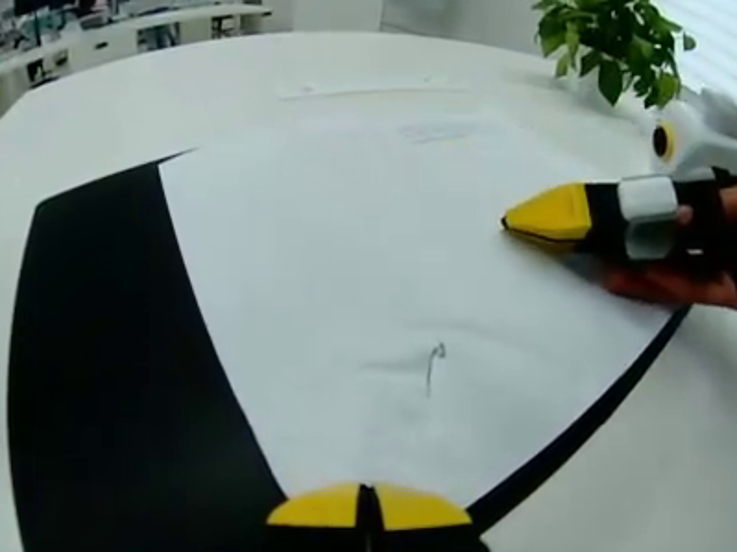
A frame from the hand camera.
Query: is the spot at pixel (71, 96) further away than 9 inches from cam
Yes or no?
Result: yes
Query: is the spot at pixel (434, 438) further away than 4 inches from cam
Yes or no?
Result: yes
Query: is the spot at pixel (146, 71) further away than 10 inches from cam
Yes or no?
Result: yes
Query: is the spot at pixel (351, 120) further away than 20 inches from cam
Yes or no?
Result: no
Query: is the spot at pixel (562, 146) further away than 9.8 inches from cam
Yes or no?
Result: yes
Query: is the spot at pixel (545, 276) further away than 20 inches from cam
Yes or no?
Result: no
